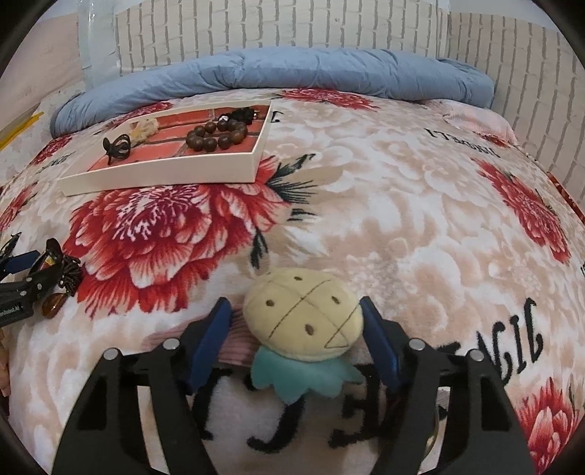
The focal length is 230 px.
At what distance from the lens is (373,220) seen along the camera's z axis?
0.183 m

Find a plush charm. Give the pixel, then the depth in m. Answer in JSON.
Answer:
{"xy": [304, 322], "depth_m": 0.090}

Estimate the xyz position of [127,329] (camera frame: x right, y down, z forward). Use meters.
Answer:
(-0.110, 0.059, 0.111)

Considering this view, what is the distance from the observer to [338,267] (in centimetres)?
15.4

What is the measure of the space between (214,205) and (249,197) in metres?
0.034

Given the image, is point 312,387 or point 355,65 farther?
point 355,65

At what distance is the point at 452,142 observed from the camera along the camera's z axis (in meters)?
0.366

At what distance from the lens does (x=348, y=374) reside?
0.303 ft

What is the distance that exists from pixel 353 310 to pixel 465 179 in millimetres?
297

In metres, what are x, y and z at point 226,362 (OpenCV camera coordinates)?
(-0.036, 0.066, 0.104)

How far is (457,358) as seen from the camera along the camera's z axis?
6.2cm

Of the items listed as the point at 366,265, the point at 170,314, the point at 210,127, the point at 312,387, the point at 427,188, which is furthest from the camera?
the point at 210,127

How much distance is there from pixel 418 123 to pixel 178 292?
0.569 metres

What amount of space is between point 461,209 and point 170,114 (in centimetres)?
51.1

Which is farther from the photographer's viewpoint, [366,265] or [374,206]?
[374,206]

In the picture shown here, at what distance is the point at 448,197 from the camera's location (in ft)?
0.694

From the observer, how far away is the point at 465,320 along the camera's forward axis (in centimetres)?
11.5

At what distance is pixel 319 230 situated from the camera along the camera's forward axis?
179 millimetres
